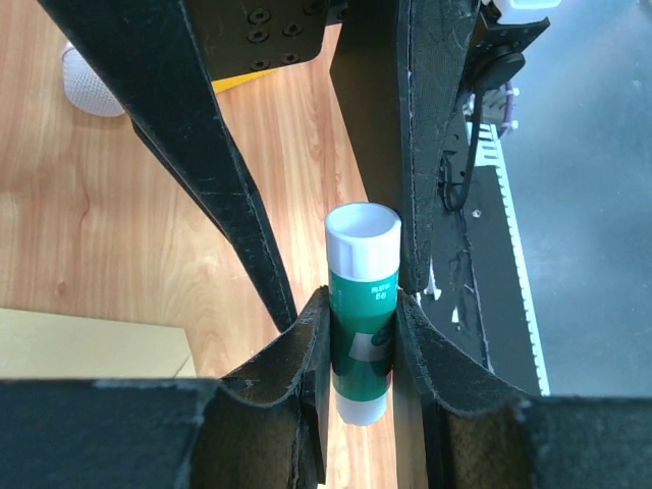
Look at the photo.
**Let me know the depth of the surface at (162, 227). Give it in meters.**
0.340 m from the camera.

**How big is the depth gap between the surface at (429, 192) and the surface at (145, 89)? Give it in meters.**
Just about 0.033 m.

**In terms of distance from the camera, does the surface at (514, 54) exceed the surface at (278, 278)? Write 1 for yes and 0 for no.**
1

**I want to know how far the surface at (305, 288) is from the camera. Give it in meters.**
Its depth is about 0.359 m.

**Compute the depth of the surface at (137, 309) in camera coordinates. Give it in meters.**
Around 0.320 m.

